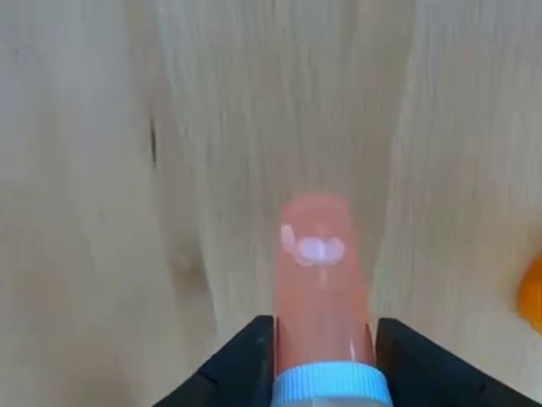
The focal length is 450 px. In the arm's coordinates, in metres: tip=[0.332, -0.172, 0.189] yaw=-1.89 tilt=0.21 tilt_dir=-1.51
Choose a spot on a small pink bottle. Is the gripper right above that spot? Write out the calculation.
Small pink bottle: pixel (322, 314)
Going straight down, the gripper lands at: (327, 333)
Gap right in the image ≈ -0.003 m
Gap up in the image ≈ 0.009 m
Image right, in the arm's axes = (cos(yaw), sin(yaw)) = (cos(-1.89), sin(-1.89)) = (-0.314, -0.949)
Image up, in the arm's axes = (-sin(yaw), cos(yaw)) = (0.949, -0.314)
Move = gap right * image right + gap up * image up = -0.003 * (-0.314, -0.949) + 0.009 * (0.949, -0.314) = (0.009, 0.000) m
Goal = tip + move = (0.332, -0.172) + (0.009, 0.000) = (0.341, -0.172) m
Distance to move = sqrt(0.009^2 + 0.000^2) = 0.009 m
Lined up (within 0.02 m)? 0.009 < 0.02, so yes
